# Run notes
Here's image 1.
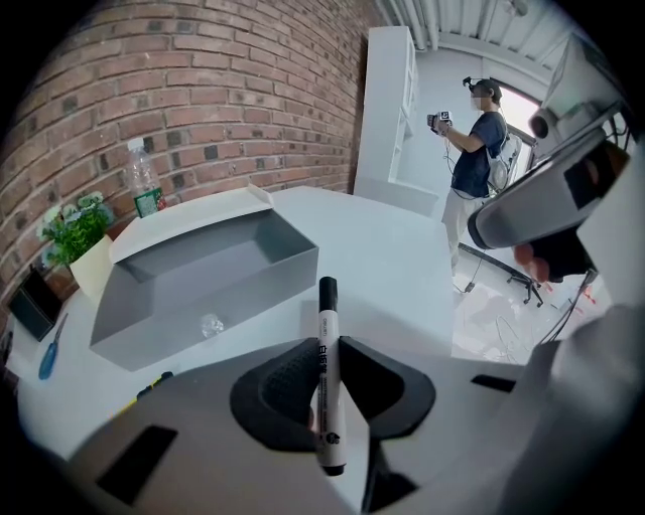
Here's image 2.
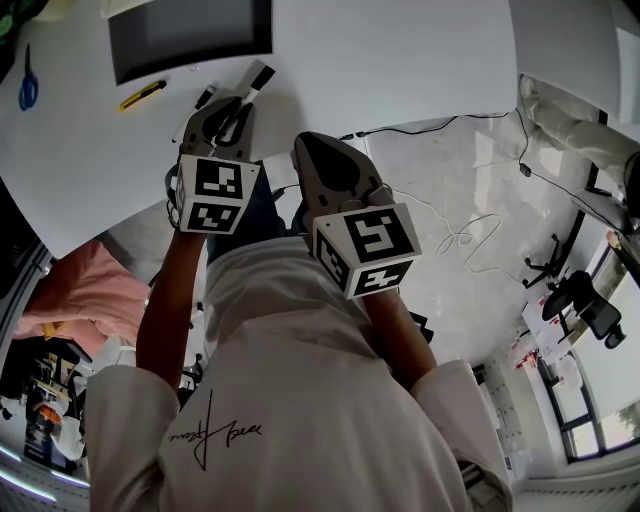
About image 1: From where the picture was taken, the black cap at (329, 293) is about 13 cm away.
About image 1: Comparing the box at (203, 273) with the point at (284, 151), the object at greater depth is the point at (284, 151).
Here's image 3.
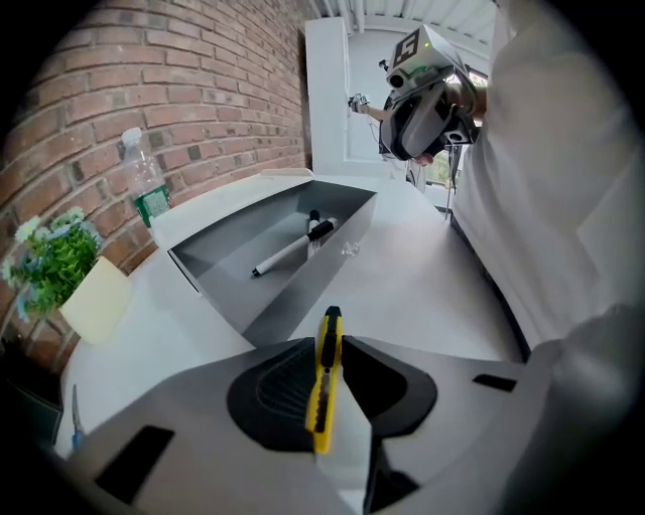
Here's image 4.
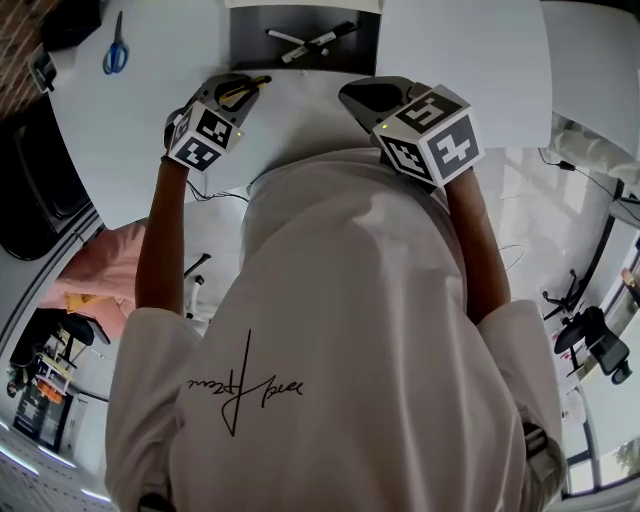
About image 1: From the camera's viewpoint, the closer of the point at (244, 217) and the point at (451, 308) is the point at (451, 308).
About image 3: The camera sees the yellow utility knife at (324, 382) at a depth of 9 cm.
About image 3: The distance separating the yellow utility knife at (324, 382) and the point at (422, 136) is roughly 23 cm.
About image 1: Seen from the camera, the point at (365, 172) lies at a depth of 98 cm.
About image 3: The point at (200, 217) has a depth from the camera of 13 cm.
